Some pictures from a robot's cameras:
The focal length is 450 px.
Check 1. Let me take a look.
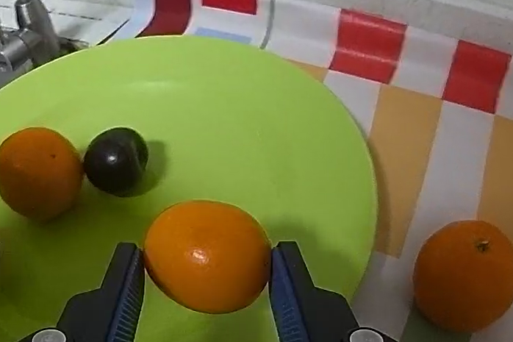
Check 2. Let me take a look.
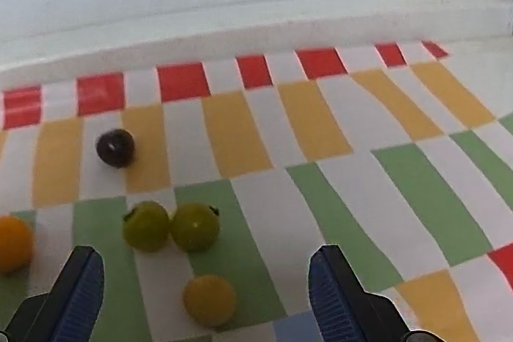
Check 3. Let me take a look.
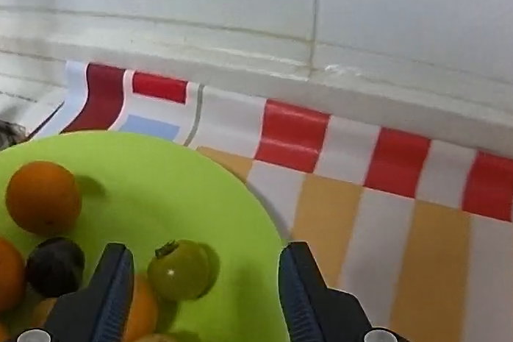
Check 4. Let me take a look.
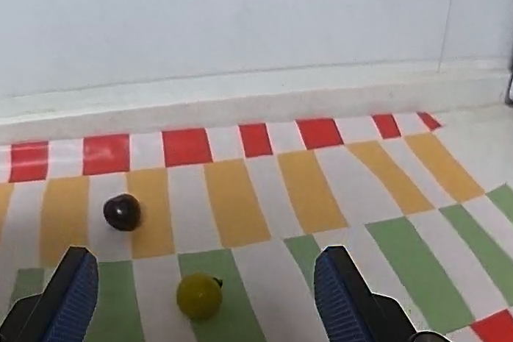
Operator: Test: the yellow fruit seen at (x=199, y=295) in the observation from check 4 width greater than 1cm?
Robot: yes
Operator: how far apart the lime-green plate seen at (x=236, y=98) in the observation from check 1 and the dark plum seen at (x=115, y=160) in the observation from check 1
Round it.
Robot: Somewhere around 7cm.
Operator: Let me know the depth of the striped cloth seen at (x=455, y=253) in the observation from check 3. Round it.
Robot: Depth: 21cm.
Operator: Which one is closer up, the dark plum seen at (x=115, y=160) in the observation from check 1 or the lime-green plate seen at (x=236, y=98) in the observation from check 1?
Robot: Going with the dark plum.
